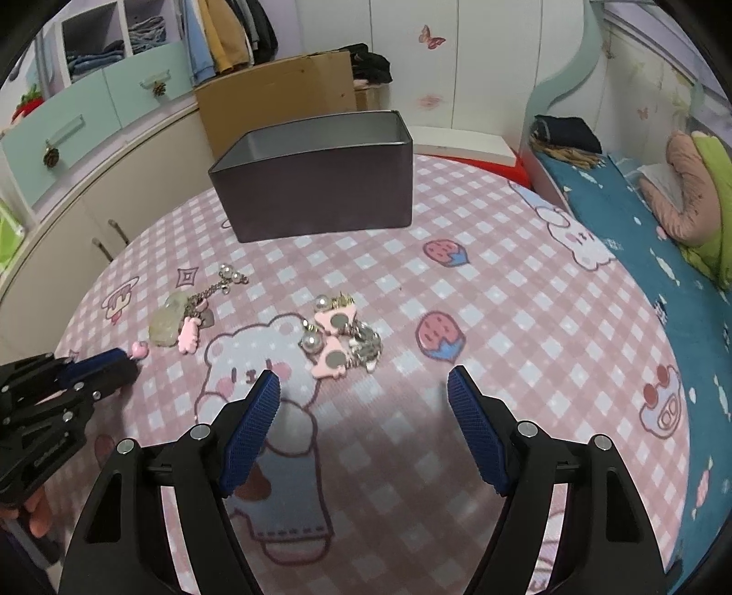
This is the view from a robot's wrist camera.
### How far away from the viewer does the spot at pixel (447, 156) sit? Round it.
1.05 meters

### What distance separates the spot at pixel (269, 171) from the spot at pixel (505, 149)? Round it.
1.27 meters

### From this vantage point, how far off is the spot at pixel (505, 149)? Round it.
1.02 meters

### what is distance of the spot at pixel (369, 446) to the camera
Round it.
0.12 meters

### I want to know how far the spot at pixel (557, 261) is from the camera. Round it.
0.18 meters

### How far is the spot at pixel (401, 456) away from the spot at pixel (557, 261)? Round it.
0.18 meters

### Distance between the spot at pixel (447, 156) and the spot at pixel (369, 446) please
Round it.
1.22 meters

### Compute the depth of the spot at pixel (469, 528) in camera coordinates. Round it.
0.09 meters

